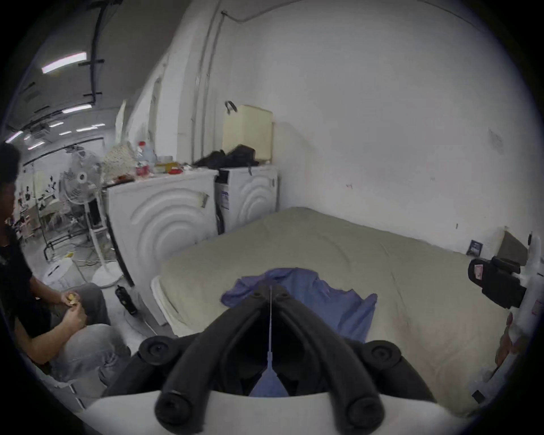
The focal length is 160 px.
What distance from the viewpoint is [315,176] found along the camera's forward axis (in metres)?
1.25

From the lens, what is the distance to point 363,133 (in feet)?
3.09

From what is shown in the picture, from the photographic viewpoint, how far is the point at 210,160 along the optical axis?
3.110 feet

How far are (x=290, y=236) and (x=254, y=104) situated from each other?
4.509ft

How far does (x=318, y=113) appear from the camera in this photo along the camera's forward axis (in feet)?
3.54

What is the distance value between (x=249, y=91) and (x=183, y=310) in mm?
1871

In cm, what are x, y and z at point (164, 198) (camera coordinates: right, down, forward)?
(-45.7, -8.3, 58.3)

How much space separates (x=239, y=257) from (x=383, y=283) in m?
0.58

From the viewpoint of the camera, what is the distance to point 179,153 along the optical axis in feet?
4.30

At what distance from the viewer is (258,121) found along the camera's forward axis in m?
1.11

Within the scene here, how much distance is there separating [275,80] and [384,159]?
120.9 cm

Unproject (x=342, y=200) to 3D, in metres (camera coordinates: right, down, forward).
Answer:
(0.547, -0.137, 1.181)

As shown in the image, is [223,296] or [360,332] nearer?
[360,332]

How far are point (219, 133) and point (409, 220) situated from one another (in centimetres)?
194.9

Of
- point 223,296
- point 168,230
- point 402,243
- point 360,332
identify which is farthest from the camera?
point 402,243

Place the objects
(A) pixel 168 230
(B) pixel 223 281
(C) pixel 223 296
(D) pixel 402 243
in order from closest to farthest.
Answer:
(C) pixel 223 296 < (B) pixel 223 281 < (A) pixel 168 230 < (D) pixel 402 243

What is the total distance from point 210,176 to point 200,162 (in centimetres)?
33.0

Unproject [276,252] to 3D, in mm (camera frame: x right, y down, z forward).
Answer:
(20, 147, 681)

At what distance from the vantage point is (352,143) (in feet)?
3.32

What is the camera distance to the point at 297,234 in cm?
85.0

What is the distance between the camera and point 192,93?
1156 mm

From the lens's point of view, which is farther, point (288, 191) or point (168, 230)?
point (288, 191)

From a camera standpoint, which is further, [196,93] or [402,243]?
[196,93]
